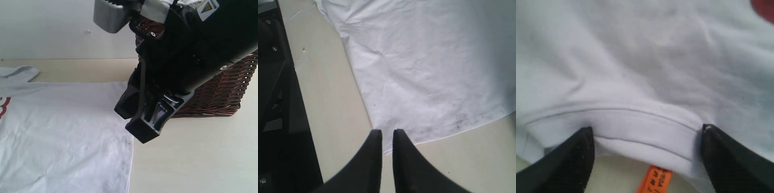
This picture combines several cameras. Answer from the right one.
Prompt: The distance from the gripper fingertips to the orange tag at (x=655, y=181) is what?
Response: 2.7 cm

